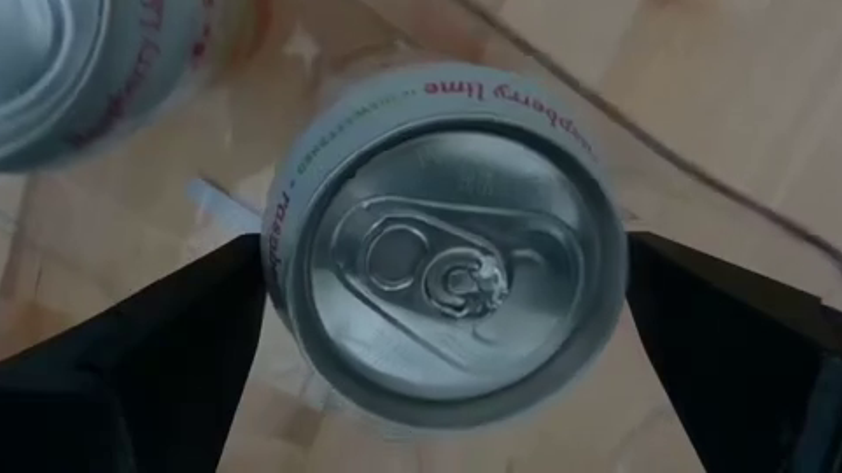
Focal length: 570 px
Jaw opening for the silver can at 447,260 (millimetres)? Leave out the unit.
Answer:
57
